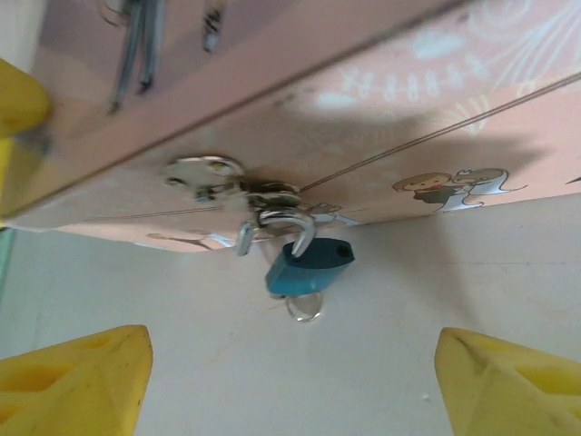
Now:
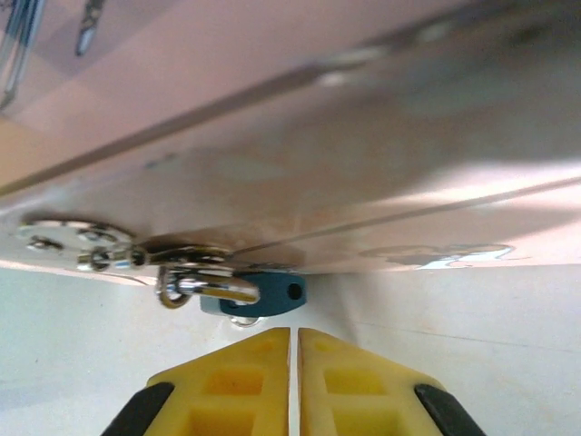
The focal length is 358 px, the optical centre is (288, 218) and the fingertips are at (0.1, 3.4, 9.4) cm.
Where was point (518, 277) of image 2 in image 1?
[521, 210]
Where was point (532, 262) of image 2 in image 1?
[530, 195]
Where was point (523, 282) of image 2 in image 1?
[525, 214]
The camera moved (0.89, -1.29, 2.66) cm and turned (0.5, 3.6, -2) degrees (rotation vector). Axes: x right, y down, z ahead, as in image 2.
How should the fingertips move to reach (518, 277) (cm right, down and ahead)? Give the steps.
Same point in image 1: (521, 210)
Lens distortion: small
Without the rotation = (521, 210) rotated by (-0.5, -3.6, 2) degrees = (490, 221)
Parallax in y = 221 − 277 = -56 px
Pixels from centre = 221 − 218 = 3 px
Depth = (focal length × move down − pixels from centre × move ahead) ÷ parallax = (358 × (-1.29) − 3 × 2.66) ÷ (-56) = (-461.82 − 7.98) ÷ (-56) = -469.8 ÷ (-56) = 8.4 cm
Right of the camera = (x − centre x) × depth ÷ focal length = (518 − 288) × 8.4 ÷ 358 = 5.4 cm
Down from the camera = (y − centre y) × depth ÷ focal length = (277 − 218) × 8.4 ÷ 358 = 1.4 cm
From the fingertips = (right, down, depth) − fingertips = (5.4, 1.4, 8.4) − (0.1, 3.4, 9.4) = (5.3, -2.0, -1.0) cm
Between the fingers? no
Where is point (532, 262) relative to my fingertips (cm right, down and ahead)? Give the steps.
Same point in image 1: (530, 195)
Lens distortion: small
Without the rotation = (530, 195) rotated by (-0.5, -3.6, 2) degrees = (499, 207)
Parallax in y = 207 − 262 = -55 px
Pixels from centre = 207 − 218 = -11 px
Depth = (focal length × move down − pixels from centre × move ahead) ÷ parallax = (358 × (-1.29) − (-11) × 2.66) ÷ (-55) = (-461.82 − (-29.26)) ÷ (-55) = -432.56 ÷ (-55) = 7.9 cm
Right of the camera = (x − centre x) × depth ÷ focal length = (532 − 288) × 7.9 ÷ 358 = 5.4 cm
Down from the camera = (y − centre y) × depth ÷ focal length = (262 − 218) × 7.9 ÷ 358 = 1.0 cm
From the fingertips = (right, down, depth) − fingertips = (5.4, 1.0, 7.9) − (0.1, 3.4, 9.4) = (5.3, -2.4, -1.5) cm
Between the fingers? no
